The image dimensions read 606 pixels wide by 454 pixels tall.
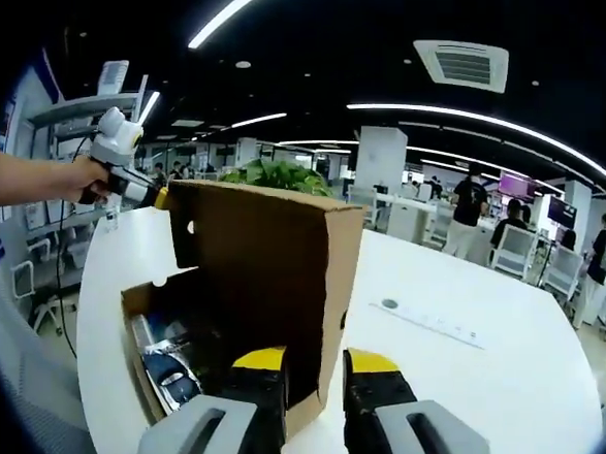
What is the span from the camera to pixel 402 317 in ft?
1.296

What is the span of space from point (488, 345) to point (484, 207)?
8.292ft

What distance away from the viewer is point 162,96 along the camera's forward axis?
10.670ft

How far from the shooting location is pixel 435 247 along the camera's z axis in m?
2.639

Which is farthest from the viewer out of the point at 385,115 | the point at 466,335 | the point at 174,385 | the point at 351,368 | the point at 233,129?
the point at 233,129

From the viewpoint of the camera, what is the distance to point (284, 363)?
8.4cm

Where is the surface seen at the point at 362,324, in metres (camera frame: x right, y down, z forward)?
(0.112, 0.183, 0.372)

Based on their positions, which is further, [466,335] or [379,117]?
[379,117]

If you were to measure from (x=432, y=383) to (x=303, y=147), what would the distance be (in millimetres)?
6181

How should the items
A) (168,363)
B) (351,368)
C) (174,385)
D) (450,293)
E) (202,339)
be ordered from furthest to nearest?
1. (450,293)
2. (202,339)
3. (168,363)
4. (174,385)
5. (351,368)

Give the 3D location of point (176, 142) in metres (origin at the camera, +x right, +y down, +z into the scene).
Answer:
(-3.726, -2.539, 5.304)

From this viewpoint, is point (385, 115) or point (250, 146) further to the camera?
point (250, 146)

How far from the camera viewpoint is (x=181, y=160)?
17.868ft

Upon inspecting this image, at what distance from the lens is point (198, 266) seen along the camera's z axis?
13.70 inches

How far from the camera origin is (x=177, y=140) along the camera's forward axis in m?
5.299

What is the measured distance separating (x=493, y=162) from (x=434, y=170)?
1948mm

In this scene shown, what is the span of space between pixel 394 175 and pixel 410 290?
5256 mm

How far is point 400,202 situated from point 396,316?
109.98 inches

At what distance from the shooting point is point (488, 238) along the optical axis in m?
2.025

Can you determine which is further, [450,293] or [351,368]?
[450,293]

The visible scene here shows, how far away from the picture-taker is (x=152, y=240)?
691mm

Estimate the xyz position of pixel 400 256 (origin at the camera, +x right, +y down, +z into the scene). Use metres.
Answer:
(0.360, 0.105, 0.751)

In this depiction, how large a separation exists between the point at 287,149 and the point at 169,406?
6315 millimetres
